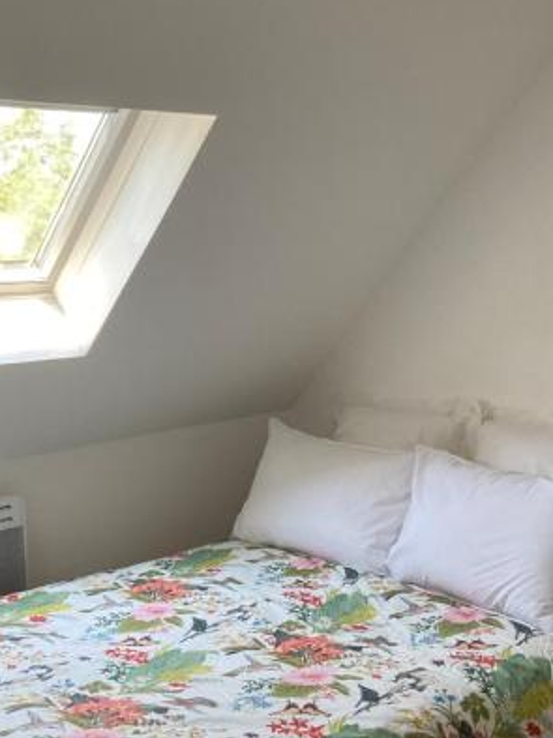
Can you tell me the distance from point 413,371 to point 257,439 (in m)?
0.67

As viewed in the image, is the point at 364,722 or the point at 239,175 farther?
the point at 239,175

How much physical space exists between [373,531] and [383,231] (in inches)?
36.5

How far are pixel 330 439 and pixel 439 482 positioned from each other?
0.73 meters

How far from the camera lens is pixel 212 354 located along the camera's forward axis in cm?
371

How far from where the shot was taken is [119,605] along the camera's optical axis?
3119 mm

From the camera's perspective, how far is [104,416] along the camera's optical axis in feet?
12.1

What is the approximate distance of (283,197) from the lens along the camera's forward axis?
10.7 feet

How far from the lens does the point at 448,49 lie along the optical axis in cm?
313

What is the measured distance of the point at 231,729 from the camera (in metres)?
2.38

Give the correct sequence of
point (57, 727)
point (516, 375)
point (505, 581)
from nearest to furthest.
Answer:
1. point (57, 727)
2. point (505, 581)
3. point (516, 375)

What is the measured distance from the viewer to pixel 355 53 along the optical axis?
2.93 metres

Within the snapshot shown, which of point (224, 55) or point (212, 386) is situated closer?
point (224, 55)

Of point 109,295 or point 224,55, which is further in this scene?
point 109,295

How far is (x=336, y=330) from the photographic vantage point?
158 inches

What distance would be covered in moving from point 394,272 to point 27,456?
4.20 feet

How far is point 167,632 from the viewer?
293 cm

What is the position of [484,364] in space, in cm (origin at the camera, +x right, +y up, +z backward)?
(62, 1, -366)

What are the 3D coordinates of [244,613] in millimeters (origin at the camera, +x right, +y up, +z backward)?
(-79, -610, -3057)

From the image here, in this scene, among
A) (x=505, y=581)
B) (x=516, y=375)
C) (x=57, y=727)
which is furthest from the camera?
(x=516, y=375)

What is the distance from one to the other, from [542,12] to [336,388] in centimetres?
144

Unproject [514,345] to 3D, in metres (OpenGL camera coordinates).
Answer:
(0.70, 0.07, -3.57)

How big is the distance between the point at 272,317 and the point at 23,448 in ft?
2.76
